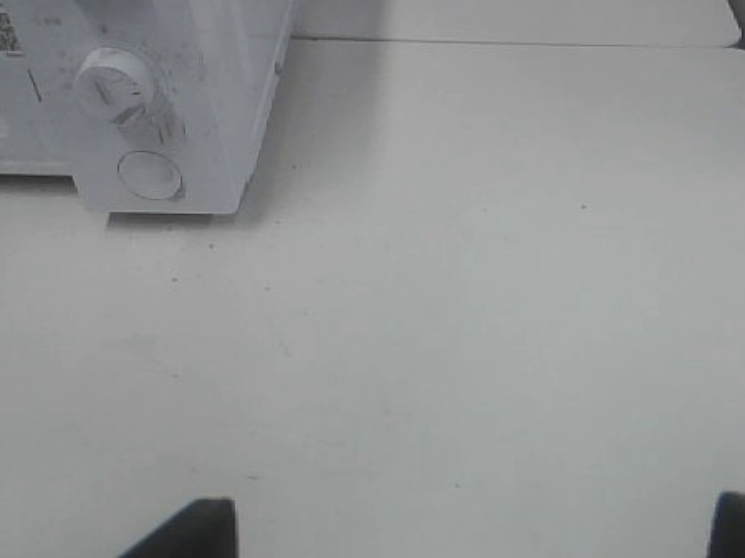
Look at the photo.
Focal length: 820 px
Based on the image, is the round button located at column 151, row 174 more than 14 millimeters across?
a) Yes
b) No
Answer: a) Yes
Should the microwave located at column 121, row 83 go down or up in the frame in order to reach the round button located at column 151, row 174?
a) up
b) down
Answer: b) down
